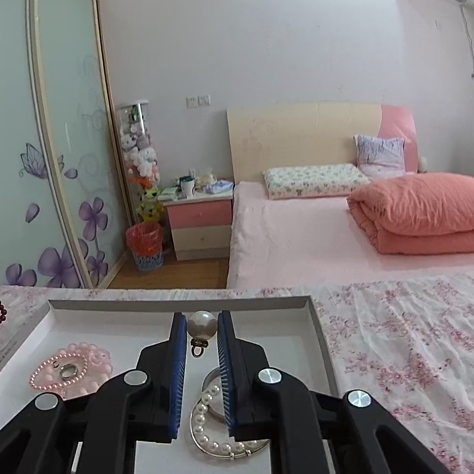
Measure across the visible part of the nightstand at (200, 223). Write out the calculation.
Physical size ~ 46.1 cm
Edges: (198, 193), (203, 258)
Apparent size = sqrt((203 - 198)**2 + (258 - 193)**2) = 65 px
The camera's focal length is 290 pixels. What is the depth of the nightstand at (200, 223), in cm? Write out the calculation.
Distance from the camera = focal length * physical size / apparent size = 290 * 46.1 / 65 = 205.7 cm
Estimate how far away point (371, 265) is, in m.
0.927
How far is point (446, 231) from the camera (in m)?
0.816
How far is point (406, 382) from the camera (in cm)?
19.3
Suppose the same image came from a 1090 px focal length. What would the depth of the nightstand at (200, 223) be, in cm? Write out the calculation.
Distance from the camera = focal length * physical size / apparent size = 1090 * 46.1 / 65 = 773.1 cm
